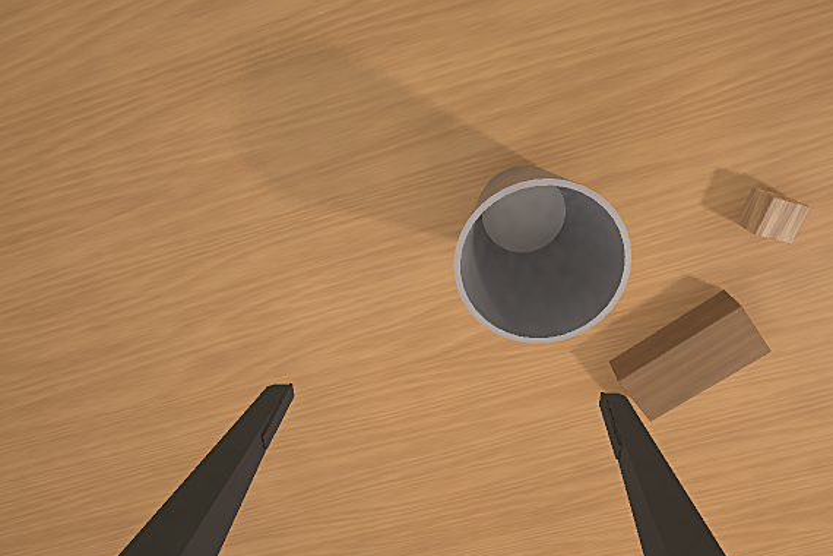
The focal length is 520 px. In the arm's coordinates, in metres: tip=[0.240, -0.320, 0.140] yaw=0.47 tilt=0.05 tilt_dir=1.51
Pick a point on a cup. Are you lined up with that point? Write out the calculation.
Cup: pixel (541, 256)
Where the gripper would land: (454, 257)
Gap right in the image ≈ 0.053 m
Gap up in the image ≈ -0.029 m
Image right, in the arm's axes = (cos(yaw), sin(yaw)) = (cos(0.47), sin(0.47)) = (0.892, 0.453)
Image up, in the arm's axes = (-sin(yaw), cos(yaw)) = (-0.453, 0.892)
Move = gap right × image right + gap up × image up = 0.053 × (0.892, 0.453) + (-0.029) × (-0.453, 0.892) = (0.060, -0.002) m
Goal = tip + move = (0.240, -0.320) + (0.060, -0.002) = (0.300, -0.322) m
Distance to move = √(0.060² + (-0.002)²) = 0.060 m
Lined up (within 0.02 m)? 0.060 ≥ 0.02, so no
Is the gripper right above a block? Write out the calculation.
Block: pixel (689, 356)
Where the gripper would land: (454, 257)
Gap right in the image ≈ 0.151 m
Gap up in the image ≈ -0.093 m
Image right, in the arm's axes = (cos(yaw), sin(yaw)) = (cos(0.47), sin(0.47)) = (0.892, 0.453)
Image up, in the arm's axes = (-sin(yaw), cos(yaw)) = (-0.453, 0.892)
Move = gap right × image right + gap up × image up = 0.151 × (0.892, 0.453) + (-0.093) × (-0.453, 0.892) = (0.177, -0.015) m
Goal = tip + move = (0.240, -0.320) + (0.177, -0.015) = (0.417, -0.335) m
Distance to move = √(0.177² + (-0.015)²) = 0.178 m
Lined up (within 0.02 m)? 0.178 ≥ 0.02, so no
